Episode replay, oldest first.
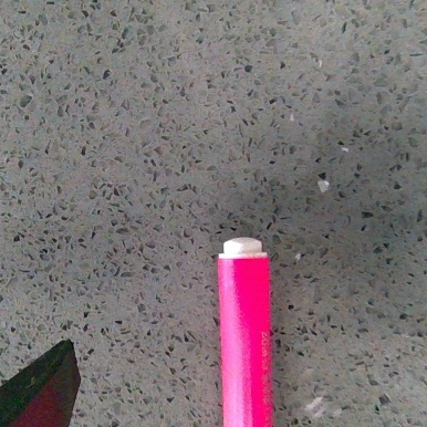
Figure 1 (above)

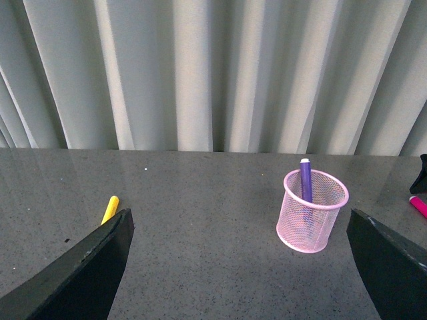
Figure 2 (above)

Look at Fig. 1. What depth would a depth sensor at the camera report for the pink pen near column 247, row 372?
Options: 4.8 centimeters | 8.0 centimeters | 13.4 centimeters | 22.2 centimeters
13.4 centimeters
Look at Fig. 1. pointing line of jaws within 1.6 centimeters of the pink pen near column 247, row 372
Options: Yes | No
No
